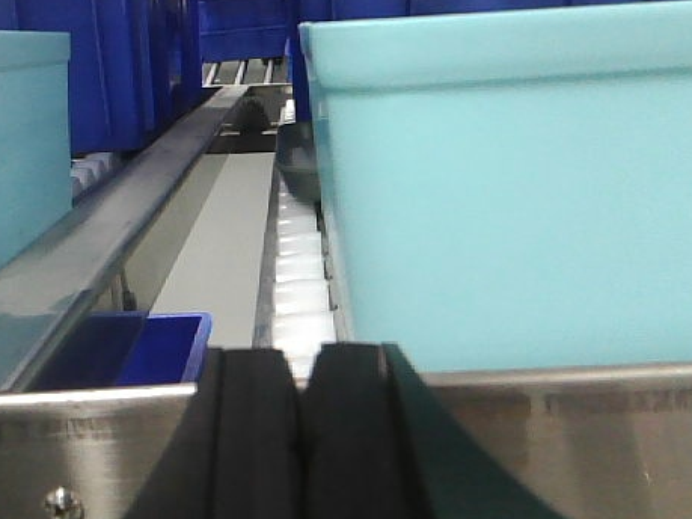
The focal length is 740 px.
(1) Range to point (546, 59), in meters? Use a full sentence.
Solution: The camera sees point (546, 59) at a depth of 0.214 m.
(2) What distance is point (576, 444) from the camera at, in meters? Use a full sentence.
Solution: The camera is separated from point (576, 444) by 0.216 m.
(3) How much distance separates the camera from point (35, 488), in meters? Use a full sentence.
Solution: Measured from the camera, point (35, 488) is 0.198 m away.
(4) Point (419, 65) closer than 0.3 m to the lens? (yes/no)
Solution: yes
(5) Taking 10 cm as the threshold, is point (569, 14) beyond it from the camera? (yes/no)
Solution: yes
